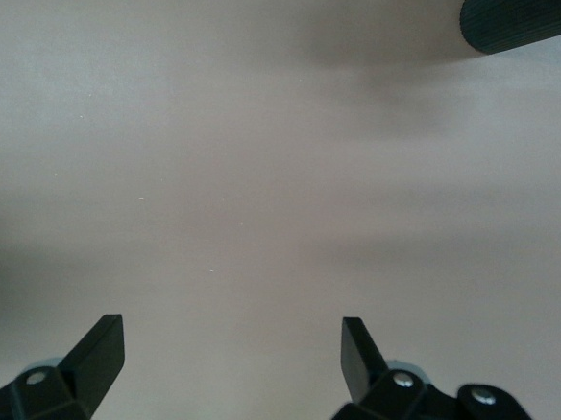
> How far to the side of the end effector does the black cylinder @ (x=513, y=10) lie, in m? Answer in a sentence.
For the fingers to line up with the black cylinder @ (x=513, y=10), the hand should shift 0.279 m right.
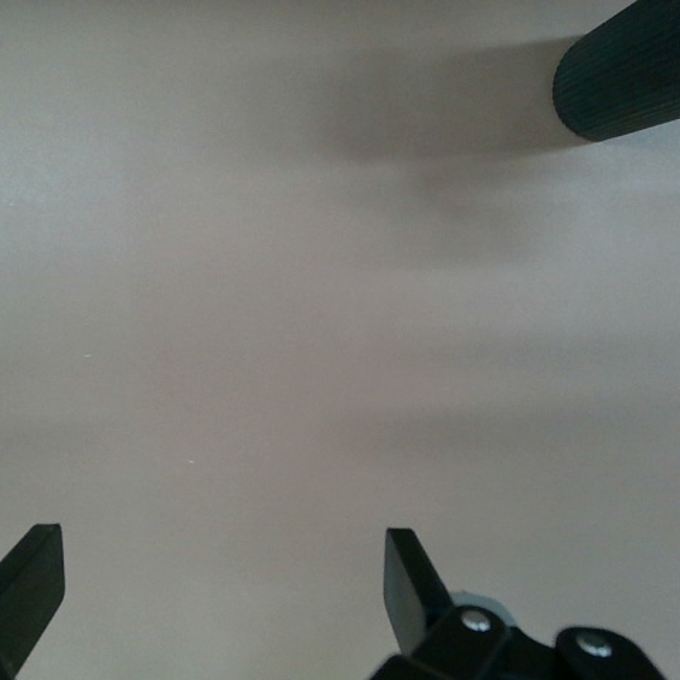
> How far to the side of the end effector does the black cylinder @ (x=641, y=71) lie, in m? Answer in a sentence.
For the fingers to line up with the black cylinder @ (x=641, y=71), the hand should shift 0.275 m right.
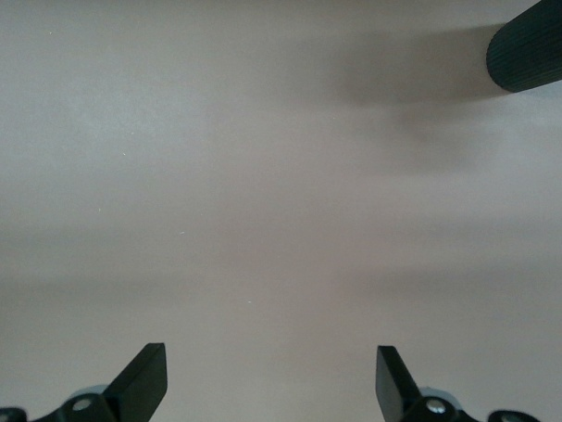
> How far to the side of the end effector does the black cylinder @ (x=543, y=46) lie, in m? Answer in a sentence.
For the fingers to line up with the black cylinder @ (x=543, y=46), the hand should shift 0.275 m right.
